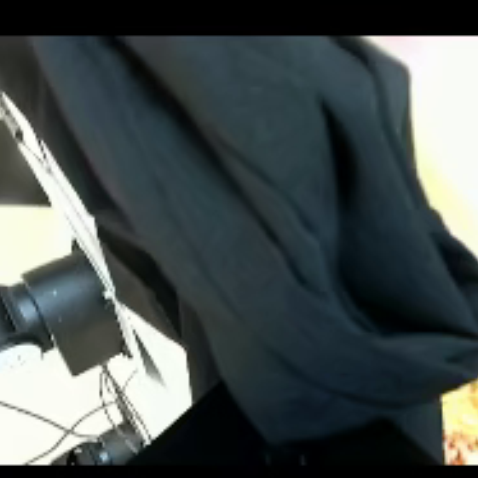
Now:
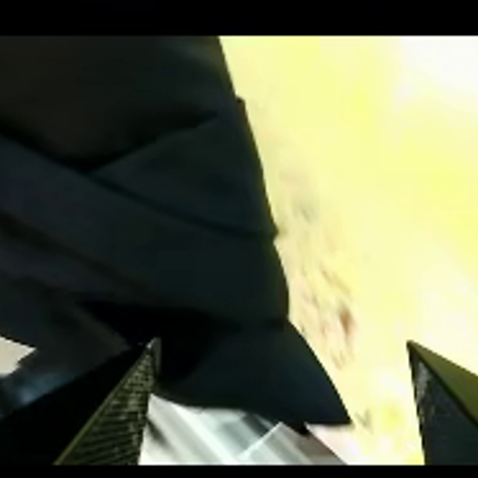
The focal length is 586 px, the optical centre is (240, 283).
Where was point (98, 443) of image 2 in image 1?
on the gripper
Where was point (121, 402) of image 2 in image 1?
on the gripper
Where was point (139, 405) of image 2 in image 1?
on the gripper
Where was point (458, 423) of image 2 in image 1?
on the gripper
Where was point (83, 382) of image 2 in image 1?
on the gripper
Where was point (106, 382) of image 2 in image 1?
on the gripper
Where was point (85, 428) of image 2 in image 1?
on the gripper
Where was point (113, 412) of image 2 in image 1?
on the gripper
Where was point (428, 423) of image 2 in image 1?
on the gripper
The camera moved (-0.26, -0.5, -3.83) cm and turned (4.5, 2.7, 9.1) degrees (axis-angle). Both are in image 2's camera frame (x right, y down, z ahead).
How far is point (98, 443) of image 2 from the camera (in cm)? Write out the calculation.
Match in image 1: it moves with the camera, so can't triangulate
Depth ≈ 12.7 cm
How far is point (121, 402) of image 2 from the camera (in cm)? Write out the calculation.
Match in image 1: it moves with the camera, so can't triangulate
Depth ≈ 13.8 cm
